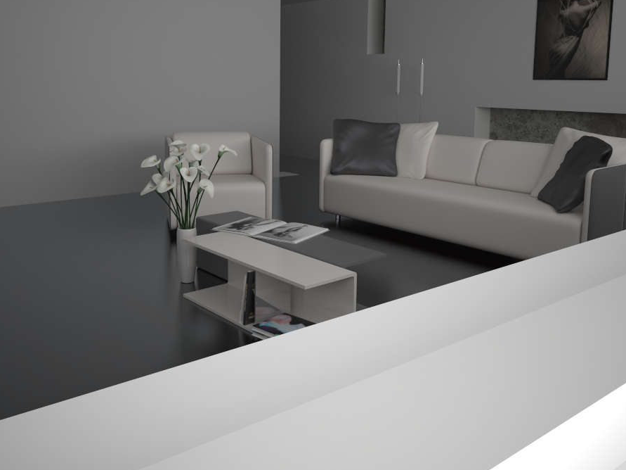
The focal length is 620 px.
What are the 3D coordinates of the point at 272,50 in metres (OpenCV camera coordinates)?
(-0.47, -2.11, 6.89)

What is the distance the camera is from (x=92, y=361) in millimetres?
2550

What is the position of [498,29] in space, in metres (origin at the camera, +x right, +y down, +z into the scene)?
(1.95, -2.15, 6.32)

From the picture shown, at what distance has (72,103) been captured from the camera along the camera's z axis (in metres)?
5.62

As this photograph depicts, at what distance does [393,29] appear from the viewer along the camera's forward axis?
7416 mm

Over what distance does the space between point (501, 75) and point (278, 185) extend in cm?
264

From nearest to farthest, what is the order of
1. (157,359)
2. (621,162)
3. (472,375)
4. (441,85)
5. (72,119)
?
(472,375) → (157,359) → (621,162) → (72,119) → (441,85)

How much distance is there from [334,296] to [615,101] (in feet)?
13.4

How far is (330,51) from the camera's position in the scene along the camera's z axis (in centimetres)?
836

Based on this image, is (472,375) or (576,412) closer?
(576,412)

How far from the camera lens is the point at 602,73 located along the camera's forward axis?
220 inches

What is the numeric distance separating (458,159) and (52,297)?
303 cm

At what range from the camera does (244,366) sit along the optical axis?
58 centimetres

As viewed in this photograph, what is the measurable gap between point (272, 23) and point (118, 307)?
4.63 metres

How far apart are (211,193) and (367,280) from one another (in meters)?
1.04

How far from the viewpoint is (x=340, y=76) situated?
8.28 m

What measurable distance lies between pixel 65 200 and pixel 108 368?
370cm

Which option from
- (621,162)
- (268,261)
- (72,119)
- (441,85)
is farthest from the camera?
(441,85)

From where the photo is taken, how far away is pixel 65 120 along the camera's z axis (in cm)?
561

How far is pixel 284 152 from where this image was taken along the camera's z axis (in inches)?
374

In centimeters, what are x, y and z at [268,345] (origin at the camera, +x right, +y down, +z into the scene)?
(-4, 11, 62)

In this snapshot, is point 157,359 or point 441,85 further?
point 441,85
